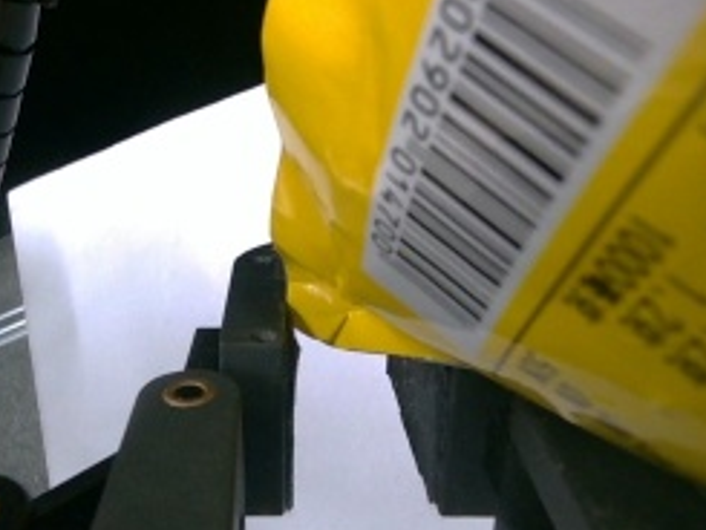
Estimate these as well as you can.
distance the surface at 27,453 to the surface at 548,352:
108.1 centimeters.
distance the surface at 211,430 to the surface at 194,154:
30.0 centimeters.
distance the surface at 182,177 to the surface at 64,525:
28.8 centimeters.
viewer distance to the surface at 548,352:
7.6 centimeters.
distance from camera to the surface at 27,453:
96.1 centimeters.
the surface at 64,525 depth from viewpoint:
6.3 centimeters.
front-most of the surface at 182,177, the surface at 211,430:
The surface at 211,430.
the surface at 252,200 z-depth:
31.4 centimeters.
